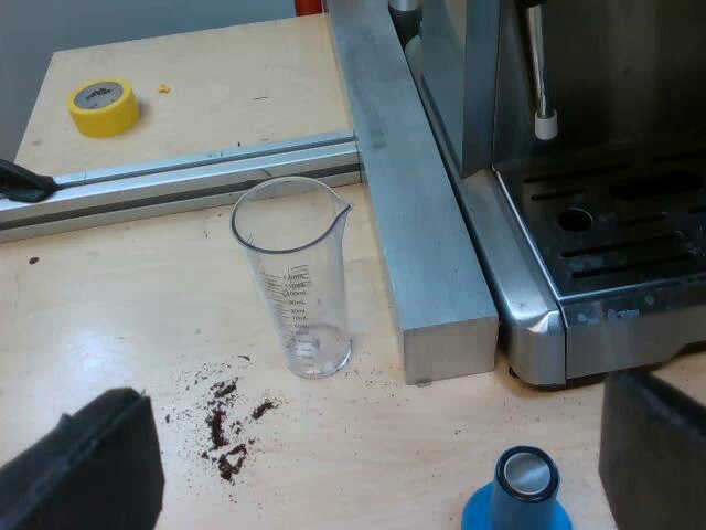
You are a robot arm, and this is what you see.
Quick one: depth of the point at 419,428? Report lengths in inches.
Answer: 14.3
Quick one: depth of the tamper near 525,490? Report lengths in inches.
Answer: 10.1
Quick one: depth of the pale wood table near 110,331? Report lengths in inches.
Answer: 16.9
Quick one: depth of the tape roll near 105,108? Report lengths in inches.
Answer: 22.2
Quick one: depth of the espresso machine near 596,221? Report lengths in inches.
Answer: 14.9
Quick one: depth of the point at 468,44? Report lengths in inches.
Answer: 14.3
